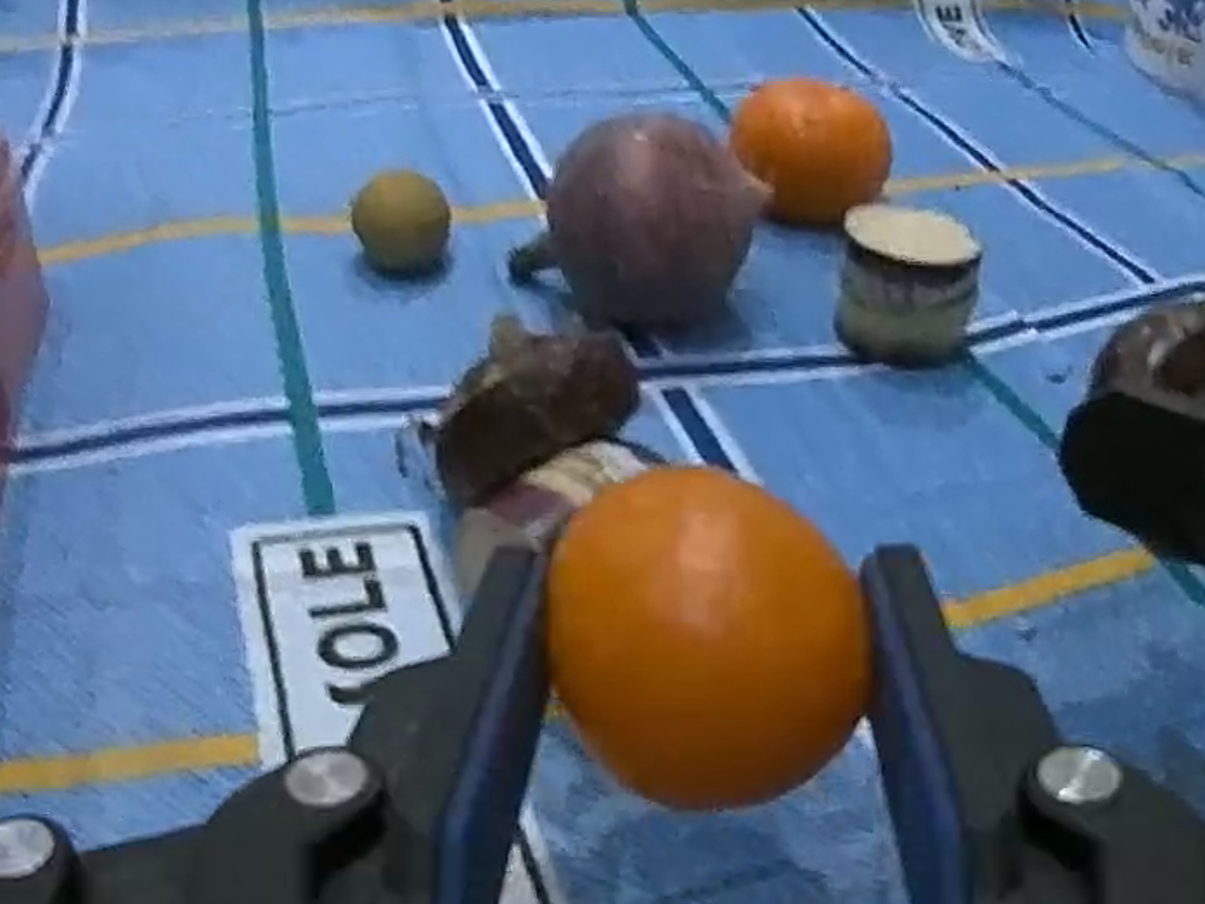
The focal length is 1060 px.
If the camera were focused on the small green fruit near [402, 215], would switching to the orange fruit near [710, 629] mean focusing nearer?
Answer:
Yes
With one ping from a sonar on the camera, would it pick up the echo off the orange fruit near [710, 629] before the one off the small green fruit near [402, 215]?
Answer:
Yes
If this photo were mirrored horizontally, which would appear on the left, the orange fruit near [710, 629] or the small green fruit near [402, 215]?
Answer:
The orange fruit
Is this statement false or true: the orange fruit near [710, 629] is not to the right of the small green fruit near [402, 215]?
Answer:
False
